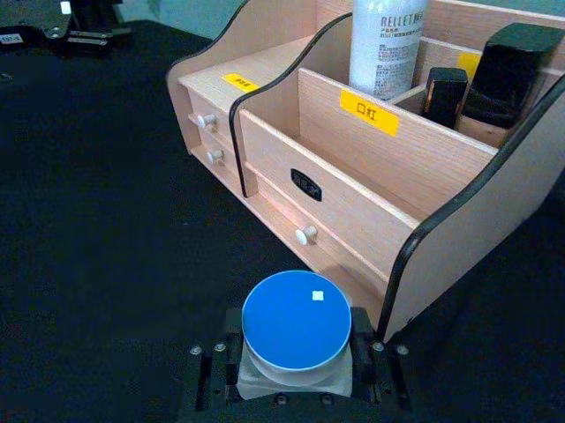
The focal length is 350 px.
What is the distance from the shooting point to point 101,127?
44.3 cm

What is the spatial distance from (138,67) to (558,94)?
59.9 cm

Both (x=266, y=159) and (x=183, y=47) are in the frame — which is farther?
(x=183, y=47)

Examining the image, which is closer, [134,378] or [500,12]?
[134,378]

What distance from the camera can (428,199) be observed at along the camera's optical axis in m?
0.219

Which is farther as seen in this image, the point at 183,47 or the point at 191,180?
the point at 183,47

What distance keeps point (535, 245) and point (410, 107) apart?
0.462ft

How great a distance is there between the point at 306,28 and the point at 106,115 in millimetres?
286

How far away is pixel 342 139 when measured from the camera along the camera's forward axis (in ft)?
0.859

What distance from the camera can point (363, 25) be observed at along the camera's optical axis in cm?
21.6

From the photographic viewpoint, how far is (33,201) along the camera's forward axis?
0.343m

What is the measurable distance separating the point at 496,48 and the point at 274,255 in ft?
0.625

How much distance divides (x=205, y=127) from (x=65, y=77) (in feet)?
1.387

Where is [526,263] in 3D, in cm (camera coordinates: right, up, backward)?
(17.6, -3.7, -24.6)

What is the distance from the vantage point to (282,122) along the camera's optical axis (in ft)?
0.943

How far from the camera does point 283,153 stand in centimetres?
22.8

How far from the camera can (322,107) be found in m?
0.263

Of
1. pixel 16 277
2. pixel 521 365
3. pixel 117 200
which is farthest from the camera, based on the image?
pixel 117 200

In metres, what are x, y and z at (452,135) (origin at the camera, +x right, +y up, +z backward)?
(0.092, 0.041, -0.185)

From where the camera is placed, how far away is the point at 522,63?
164 mm

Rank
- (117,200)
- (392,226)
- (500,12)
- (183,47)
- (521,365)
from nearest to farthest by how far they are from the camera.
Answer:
(392,226) → (521,365) → (500,12) → (117,200) → (183,47)

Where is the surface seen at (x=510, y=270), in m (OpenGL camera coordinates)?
(0.162, -0.041, -0.243)

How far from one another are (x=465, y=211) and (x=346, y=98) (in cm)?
11.5
